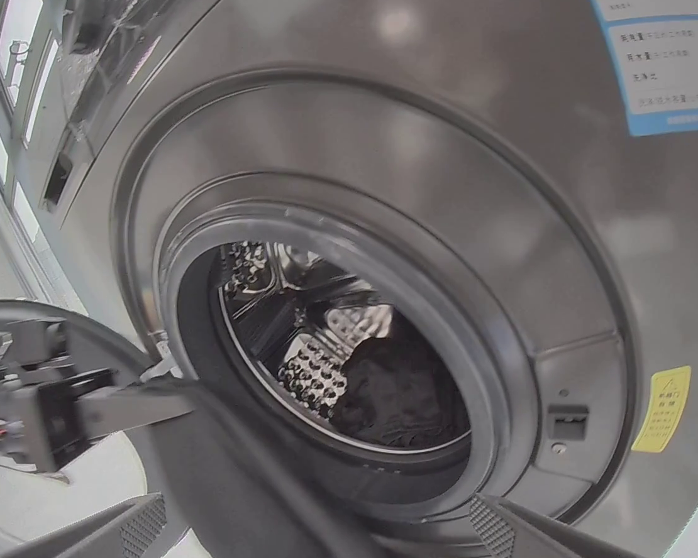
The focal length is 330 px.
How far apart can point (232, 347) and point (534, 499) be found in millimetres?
339

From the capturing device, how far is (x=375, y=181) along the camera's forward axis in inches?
5.68

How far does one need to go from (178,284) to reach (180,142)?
123 mm

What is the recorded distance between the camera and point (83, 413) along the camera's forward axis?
0.149 m

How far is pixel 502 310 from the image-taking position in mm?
146

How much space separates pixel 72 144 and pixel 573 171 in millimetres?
341

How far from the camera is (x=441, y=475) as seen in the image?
26.2 centimetres

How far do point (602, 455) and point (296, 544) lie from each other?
0.202m

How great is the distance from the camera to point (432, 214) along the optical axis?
5.51 inches

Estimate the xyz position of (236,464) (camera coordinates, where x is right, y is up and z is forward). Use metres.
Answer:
(-0.071, -0.118, 0.179)

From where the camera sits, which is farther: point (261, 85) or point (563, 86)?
point (261, 85)

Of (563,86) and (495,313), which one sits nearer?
(563,86)

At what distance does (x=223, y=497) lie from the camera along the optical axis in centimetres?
17.0

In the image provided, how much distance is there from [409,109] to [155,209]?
0.639 ft

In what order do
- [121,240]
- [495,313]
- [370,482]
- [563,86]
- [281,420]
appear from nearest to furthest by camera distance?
[563,86] < [495,313] < [121,240] < [370,482] < [281,420]

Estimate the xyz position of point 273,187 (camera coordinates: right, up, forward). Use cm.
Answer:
(-3.9, 4.9, 17.0)

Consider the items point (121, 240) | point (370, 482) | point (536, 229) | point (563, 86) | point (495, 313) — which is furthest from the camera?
point (370, 482)

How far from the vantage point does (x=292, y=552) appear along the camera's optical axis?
0.572ft

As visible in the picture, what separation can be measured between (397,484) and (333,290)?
346mm

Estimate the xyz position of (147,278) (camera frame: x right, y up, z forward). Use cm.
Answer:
(-19.0, 0.6, 27.7)

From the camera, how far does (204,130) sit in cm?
16.5

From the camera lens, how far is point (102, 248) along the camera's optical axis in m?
0.283
